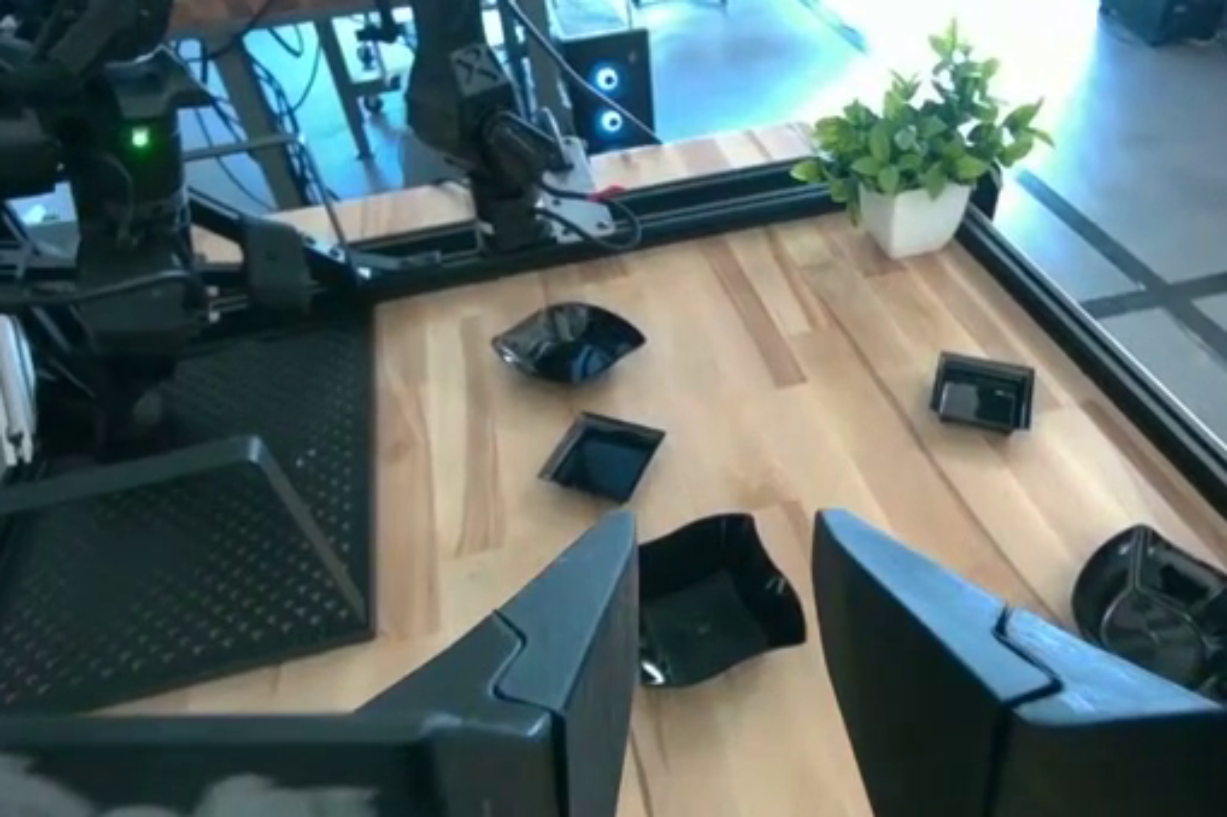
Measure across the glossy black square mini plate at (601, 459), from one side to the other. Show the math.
True size ≈ 5.7 cm
Edges: (562, 443), (645, 468)
Apparent size = √((645 - 562)² + (468 - 443)²) = 87 px
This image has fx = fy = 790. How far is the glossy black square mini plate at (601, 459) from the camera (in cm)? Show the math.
Depth = focal length × true size / apparent size = 790 × 5.7 / 87 = 51.8 cm
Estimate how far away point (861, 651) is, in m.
0.087
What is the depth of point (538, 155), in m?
0.604
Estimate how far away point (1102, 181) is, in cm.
230.0
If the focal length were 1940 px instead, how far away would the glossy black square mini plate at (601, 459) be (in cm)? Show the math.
Depth = focal length × true size / apparent size = 1940 × 5.7 / 87 = 127.1 cm
